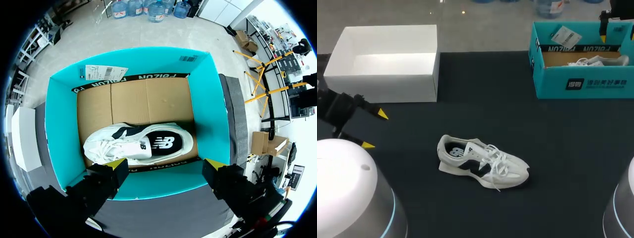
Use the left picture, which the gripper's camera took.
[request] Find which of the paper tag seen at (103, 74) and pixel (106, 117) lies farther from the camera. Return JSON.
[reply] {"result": "pixel (106, 117)"}
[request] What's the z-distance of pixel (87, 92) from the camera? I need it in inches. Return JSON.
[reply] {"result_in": 10.5}
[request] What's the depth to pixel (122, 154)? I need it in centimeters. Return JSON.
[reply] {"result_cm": 21.1}
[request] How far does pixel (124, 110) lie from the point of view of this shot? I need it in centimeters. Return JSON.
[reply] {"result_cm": 29.4}
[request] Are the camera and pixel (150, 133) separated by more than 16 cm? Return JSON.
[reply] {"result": true}
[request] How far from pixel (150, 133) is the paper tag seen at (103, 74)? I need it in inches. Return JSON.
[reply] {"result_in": 7.8}
